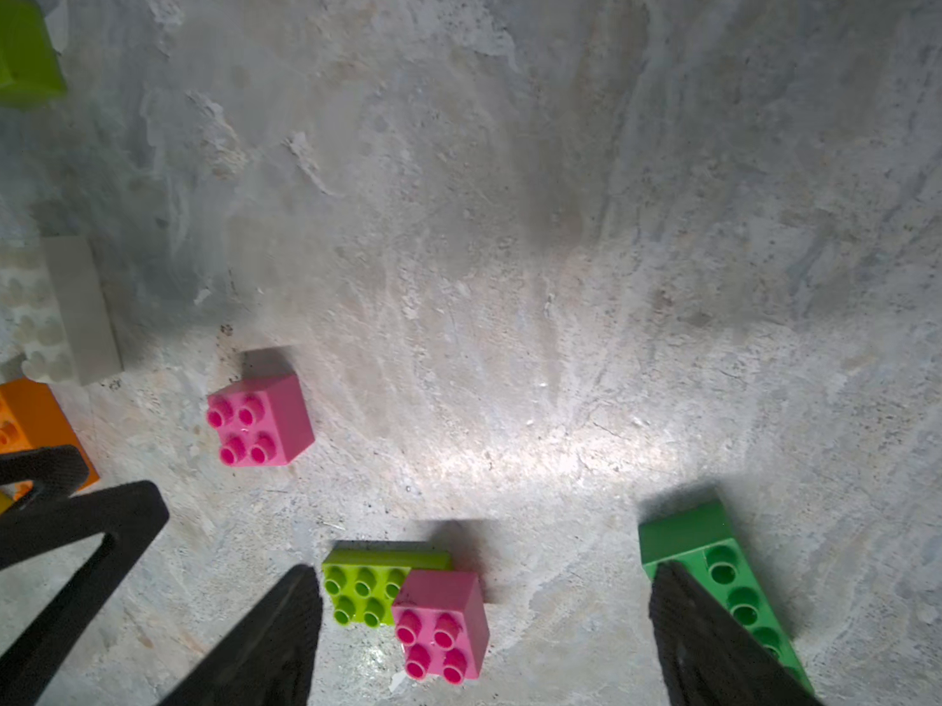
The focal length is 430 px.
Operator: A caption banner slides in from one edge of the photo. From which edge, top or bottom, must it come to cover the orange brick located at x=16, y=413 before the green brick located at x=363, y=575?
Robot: top
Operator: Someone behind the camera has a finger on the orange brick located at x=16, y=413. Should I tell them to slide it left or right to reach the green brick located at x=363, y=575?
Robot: right
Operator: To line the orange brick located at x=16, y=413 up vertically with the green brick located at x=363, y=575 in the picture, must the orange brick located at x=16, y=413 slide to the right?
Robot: yes
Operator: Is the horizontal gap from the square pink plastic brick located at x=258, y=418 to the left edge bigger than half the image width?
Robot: no
